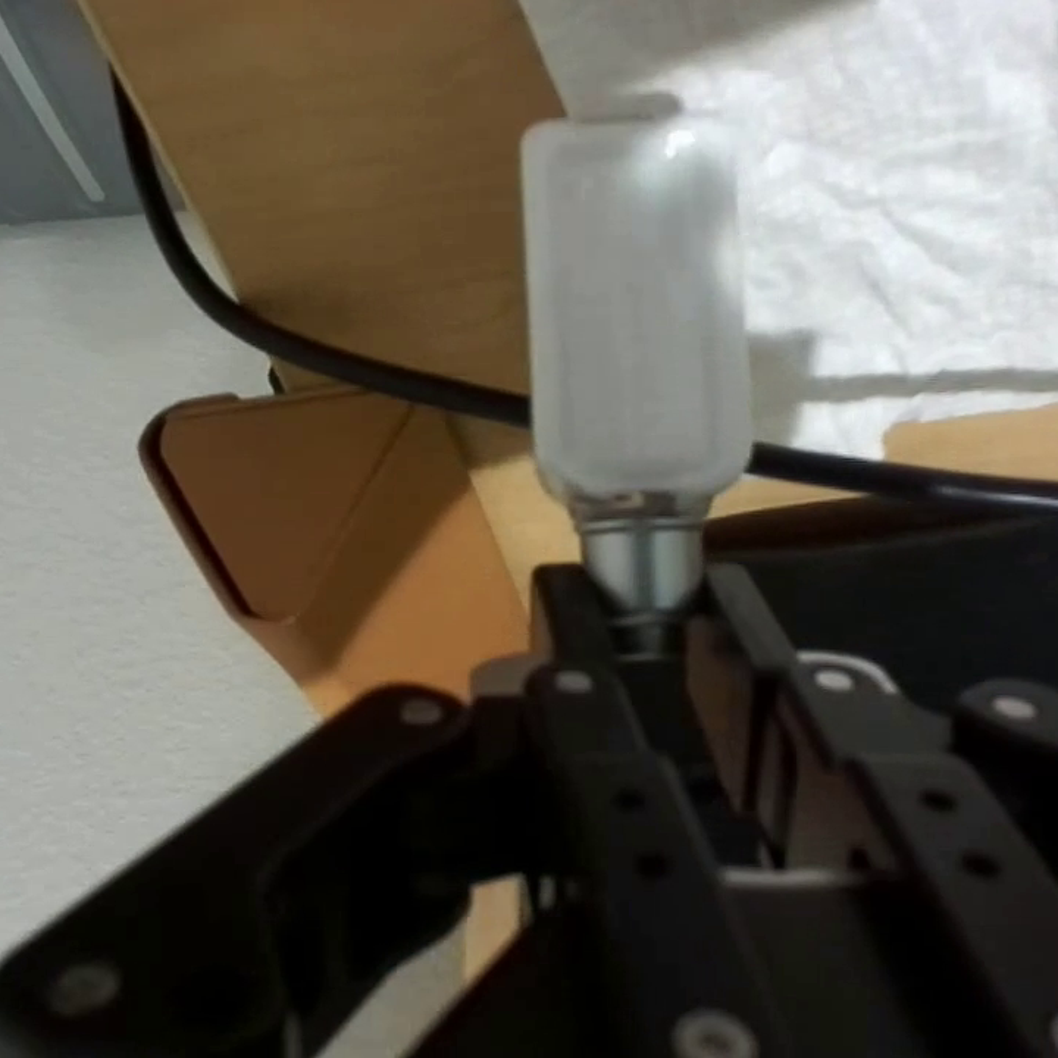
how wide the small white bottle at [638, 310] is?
0.031 m
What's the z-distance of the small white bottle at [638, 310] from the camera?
0.151 m
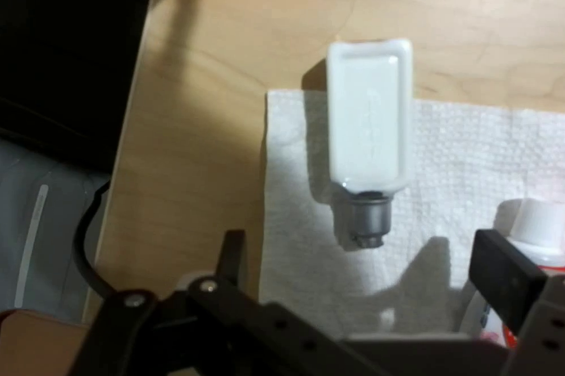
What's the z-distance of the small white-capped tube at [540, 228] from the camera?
0.163 m
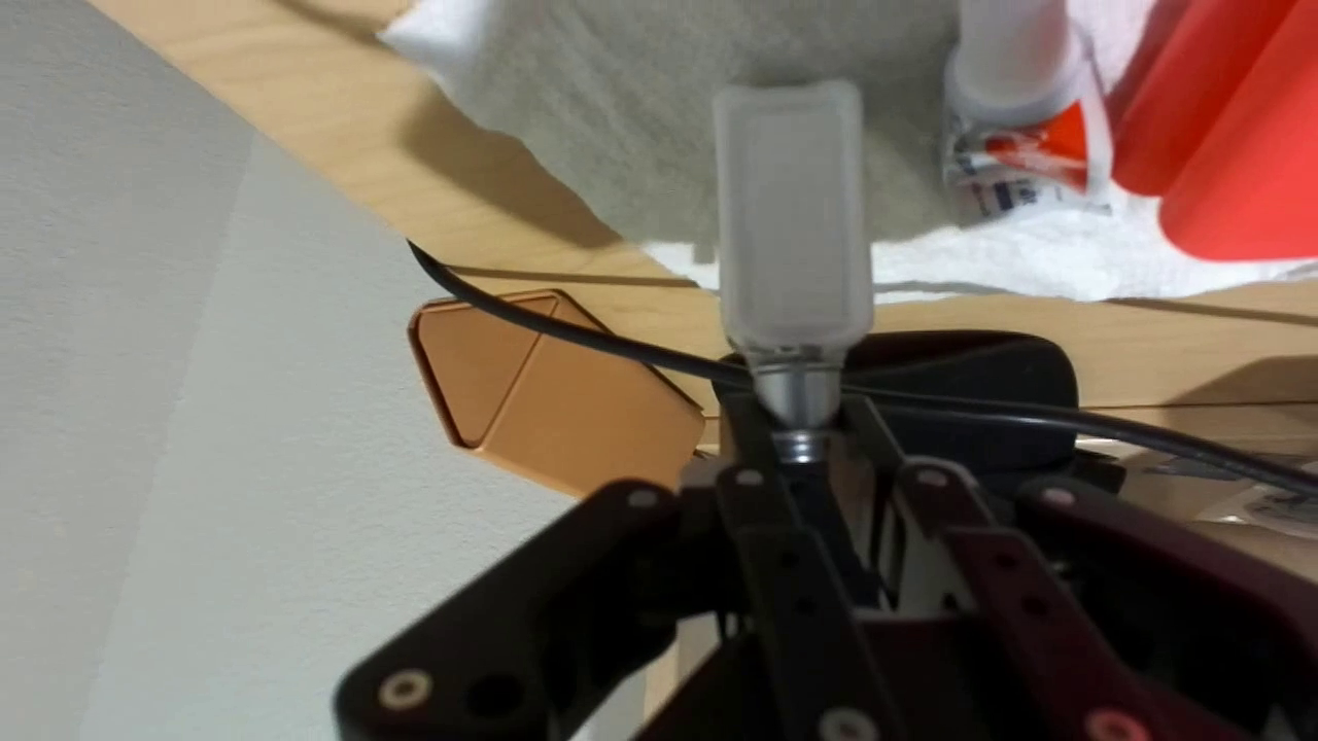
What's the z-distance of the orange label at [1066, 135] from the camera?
0.146 m
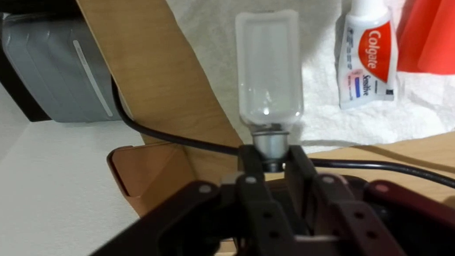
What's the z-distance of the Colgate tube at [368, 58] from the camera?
0.213 m
